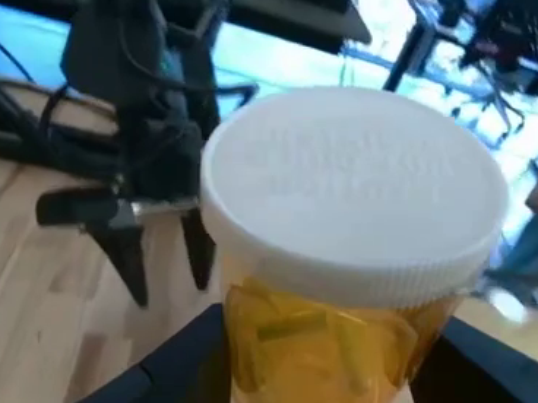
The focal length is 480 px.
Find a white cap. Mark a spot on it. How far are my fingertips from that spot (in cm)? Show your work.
Where the fingertips would meet: pixel (323, 321), depth: about 10.9 cm
White cap: pixel (353, 196), depth: about 6.7 cm
Ahead = object depth - fingertip depth = 6.7 - 10.9 = -4.2 cm
Right of the fingertips: about 0.0 cm
Down from the fingertips: about -2.5 cm
Distance = sqrt(ahead^2 + right^2 + down^2) = sqrt((-4.2)^2 + 0.0^2 + (-2.5)^2) = 4.9 cm
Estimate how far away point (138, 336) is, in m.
0.44
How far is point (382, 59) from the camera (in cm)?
293.5
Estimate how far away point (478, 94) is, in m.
3.20
